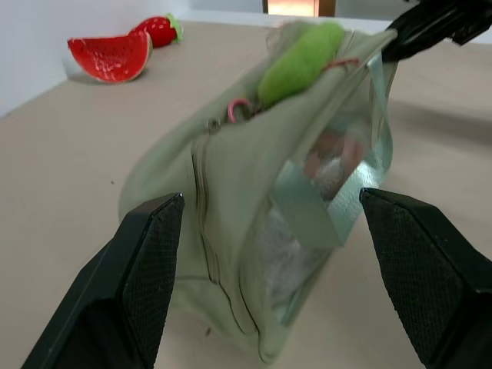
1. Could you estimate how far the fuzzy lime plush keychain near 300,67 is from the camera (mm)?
160 millimetres
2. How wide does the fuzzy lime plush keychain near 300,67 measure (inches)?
0.9 inches
